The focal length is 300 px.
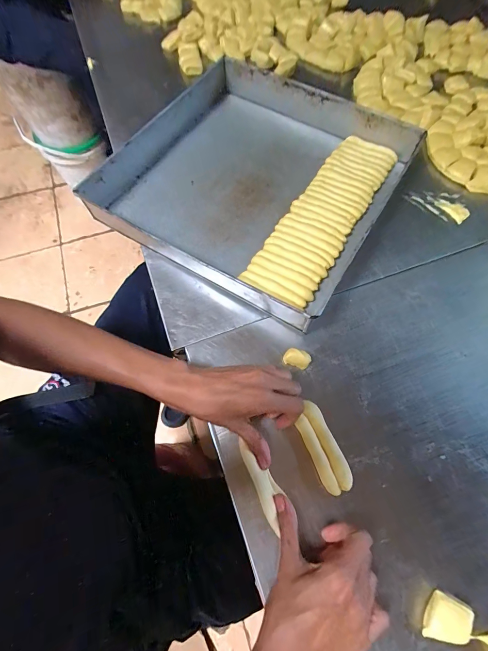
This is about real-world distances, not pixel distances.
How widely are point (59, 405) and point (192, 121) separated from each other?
1.860 ft

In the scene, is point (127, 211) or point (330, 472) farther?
point (127, 211)

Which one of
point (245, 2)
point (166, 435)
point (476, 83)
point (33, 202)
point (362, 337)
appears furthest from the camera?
point (33, 202)

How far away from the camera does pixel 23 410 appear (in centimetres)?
46.6

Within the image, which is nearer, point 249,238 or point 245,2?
point 249,238

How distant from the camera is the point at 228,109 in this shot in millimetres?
604

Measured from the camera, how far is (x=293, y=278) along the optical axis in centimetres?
43.4

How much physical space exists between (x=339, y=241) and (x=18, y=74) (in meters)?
1.163

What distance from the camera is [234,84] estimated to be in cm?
59.8

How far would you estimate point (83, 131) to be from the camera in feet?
3.956

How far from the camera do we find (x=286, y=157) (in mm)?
572

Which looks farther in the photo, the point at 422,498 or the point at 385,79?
the point at 385,79

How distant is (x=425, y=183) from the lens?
0.524 meters

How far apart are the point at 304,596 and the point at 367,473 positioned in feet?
0.471

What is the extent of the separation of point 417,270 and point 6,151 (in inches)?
85.43

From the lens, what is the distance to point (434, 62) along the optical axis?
0.663 meters

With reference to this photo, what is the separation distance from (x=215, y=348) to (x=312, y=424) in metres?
0.157

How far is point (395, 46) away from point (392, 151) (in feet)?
1.111

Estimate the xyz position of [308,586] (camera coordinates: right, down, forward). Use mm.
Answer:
(58, 237, 274)

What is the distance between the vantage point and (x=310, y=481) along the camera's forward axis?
0.344 metres

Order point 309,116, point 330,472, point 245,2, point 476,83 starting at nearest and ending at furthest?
point 330,472, point 309,116, point 476,83, point 245,2

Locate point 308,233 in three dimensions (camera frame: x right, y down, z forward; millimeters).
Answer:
(100, -143, 470)

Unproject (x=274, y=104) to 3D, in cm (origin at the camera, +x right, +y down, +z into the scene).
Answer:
(5.8, -42.3, 57.8)
